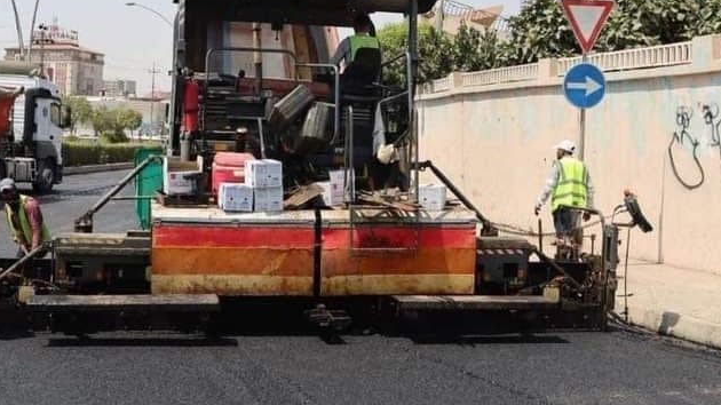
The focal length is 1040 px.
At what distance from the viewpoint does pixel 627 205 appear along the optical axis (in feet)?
29.4

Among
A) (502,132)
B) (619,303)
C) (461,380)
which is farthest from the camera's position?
(502,132)

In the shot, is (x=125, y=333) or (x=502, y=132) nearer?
(x=125, y=333)

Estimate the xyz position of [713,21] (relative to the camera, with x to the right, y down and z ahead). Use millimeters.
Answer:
(6500, -3359, 19517)

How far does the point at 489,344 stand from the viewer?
7.66 m

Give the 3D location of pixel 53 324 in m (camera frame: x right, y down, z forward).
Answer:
(-2.15, 0.85, 7.17)

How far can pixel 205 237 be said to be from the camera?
23.3 feet

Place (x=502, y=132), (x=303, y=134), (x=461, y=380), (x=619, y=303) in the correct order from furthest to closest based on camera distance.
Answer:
(x=502, y=132) → (x=619, y=303) → (x=303, y=134) → (x=461, y=380)

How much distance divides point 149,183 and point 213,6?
278cm

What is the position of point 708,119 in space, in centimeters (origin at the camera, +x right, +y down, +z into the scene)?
(381, -92, 1164)

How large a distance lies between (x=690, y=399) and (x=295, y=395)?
7.66ft

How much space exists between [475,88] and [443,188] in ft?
36.5

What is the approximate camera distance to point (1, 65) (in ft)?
86.1

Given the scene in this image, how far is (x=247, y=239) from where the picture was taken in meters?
7.14

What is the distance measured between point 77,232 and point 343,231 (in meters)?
2.34

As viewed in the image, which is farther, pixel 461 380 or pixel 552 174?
pixel 552 174

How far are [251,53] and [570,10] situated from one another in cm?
314

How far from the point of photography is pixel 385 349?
7.33m

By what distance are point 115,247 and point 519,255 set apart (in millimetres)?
3049

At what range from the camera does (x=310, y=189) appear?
748 centimetres

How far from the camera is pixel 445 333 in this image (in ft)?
26.3

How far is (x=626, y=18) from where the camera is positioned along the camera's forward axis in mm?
19730
